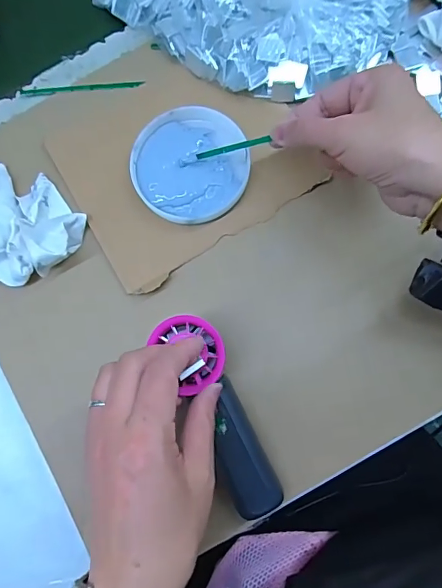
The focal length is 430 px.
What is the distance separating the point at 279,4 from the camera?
0.366 metres

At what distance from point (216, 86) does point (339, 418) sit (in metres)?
0.317

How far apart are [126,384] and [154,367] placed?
0.063ft

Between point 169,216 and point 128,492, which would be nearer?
point 128,492

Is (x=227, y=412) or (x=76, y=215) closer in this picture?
(x=227, y=412)

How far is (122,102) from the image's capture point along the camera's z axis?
15.76 inches

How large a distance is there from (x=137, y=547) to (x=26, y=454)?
0.582ft

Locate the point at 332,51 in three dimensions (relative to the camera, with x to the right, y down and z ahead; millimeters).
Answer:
(94, -204, 363)

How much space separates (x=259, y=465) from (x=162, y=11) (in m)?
0.405

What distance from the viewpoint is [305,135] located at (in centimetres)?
30.2

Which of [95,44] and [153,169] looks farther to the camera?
[95,44]

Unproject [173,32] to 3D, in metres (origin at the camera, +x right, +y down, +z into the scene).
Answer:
(-0.043, -0.238, 0.393)

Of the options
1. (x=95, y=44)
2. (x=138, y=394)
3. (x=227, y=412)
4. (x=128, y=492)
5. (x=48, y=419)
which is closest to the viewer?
(x=128, y=492)

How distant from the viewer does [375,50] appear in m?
0.367

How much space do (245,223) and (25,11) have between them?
36.2 cm

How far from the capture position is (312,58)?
0.366m

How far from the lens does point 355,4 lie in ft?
1.194

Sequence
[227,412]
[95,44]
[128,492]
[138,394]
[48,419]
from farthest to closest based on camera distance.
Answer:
[95,44] > [48,419] > [227,412] > [138,394] > [128,492]

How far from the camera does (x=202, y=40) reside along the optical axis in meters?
0.377

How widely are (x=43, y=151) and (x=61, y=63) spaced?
9.6cm

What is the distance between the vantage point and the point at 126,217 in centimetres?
38.6

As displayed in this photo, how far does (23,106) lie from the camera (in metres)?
0.409

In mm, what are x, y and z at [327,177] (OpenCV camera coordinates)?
(90, -99, 366)
